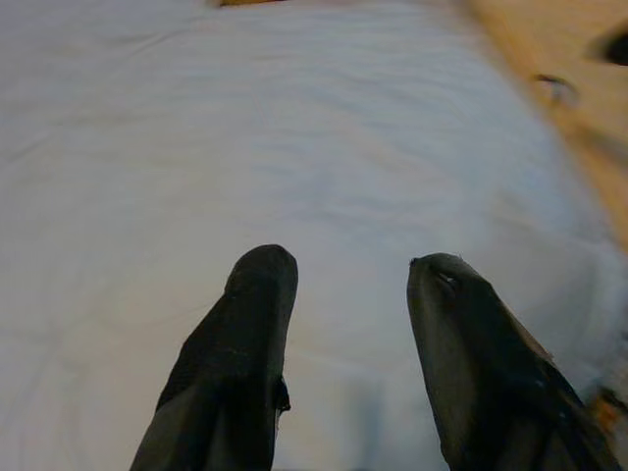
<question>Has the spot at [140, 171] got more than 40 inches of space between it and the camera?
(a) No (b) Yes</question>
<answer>(a) No</answer>
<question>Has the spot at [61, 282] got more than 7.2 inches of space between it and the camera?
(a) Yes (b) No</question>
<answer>(a) Yes</answer>
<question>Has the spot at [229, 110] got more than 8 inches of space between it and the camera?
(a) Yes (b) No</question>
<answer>(a) Yes</answer>
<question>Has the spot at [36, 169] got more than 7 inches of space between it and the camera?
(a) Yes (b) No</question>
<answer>(a) Yes</answer>
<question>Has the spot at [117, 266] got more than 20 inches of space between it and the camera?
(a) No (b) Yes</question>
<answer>(a) No</answer>
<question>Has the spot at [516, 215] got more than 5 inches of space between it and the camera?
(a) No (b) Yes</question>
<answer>(b) Yes</answer>
